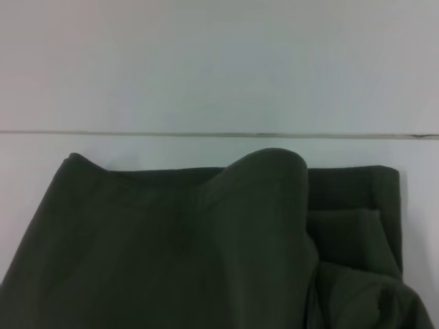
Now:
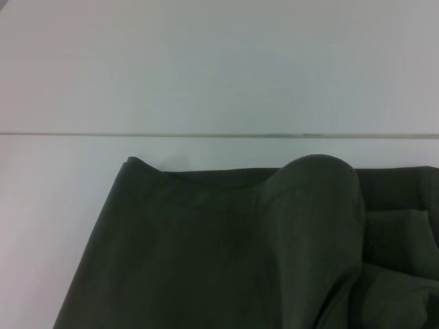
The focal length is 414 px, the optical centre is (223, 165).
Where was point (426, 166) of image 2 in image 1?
[378, 165]
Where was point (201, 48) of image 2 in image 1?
[158, 46]
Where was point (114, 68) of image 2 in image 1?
[67, 65]
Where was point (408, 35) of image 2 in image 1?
[365, 37]
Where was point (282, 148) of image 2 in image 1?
[236, 147]
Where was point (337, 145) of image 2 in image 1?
[291, 144]
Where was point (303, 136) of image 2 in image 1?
[257, 135]
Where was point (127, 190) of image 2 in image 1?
[67, 188]
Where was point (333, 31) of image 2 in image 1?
[291, 31]
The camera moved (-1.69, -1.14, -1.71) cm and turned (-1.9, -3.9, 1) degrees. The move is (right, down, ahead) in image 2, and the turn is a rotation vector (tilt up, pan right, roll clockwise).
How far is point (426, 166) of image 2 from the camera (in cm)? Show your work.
Same point in image 1: (378, 165)
Lens distortion: small
With the camera's turn undone = (378, 165) rotated by (1.9, 3.9, -1) degrees = (411, 148)
Parallax in y = 148 - 166 = -18 px
Pixels from centre = 148 - 165 = -17 px
Depth = (focal length × move down - pixels from centre × move ahead) / parallax = (414 × (-1.14) - (-17) × (-1.71)) / (-18) = (-471.96 - 29.07) / (-18) = -501.03 / (-18) = 27.8 cm
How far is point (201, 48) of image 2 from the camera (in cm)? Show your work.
Same point in image 1: (158, 46)
Lens distortion: small
With the camera's turn undone = (158, 46) rotated by (1.9, 3.9, -1) degrees = (184, 33)
Parallax in x = 184 - 201 = -17 px
Pixels from centre = 184 - 223 = -39 px
Depth = (focal length × move right - pixels from centre × move ahead) / parallax = (414 × (-1.69) - (-39) × (-1.71)) / (-17) = (-699.66 - 66.69) / (-17) = -766.35 / (-17) = 45.1 cm
